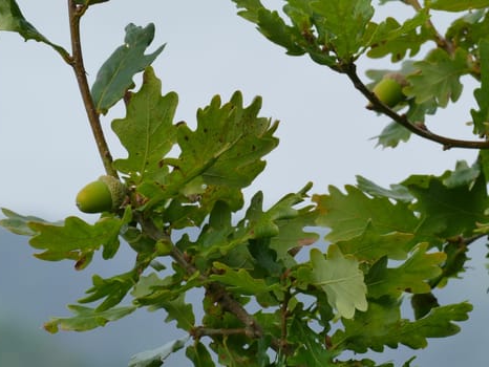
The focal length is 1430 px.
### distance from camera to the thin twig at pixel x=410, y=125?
about 0.794 meters

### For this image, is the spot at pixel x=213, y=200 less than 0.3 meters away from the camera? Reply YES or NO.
NO

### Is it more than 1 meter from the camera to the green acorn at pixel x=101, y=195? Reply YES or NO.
NO

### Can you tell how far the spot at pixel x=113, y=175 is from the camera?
about 0.682 meters

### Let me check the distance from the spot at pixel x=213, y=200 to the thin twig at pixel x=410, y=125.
about 0.141 meters

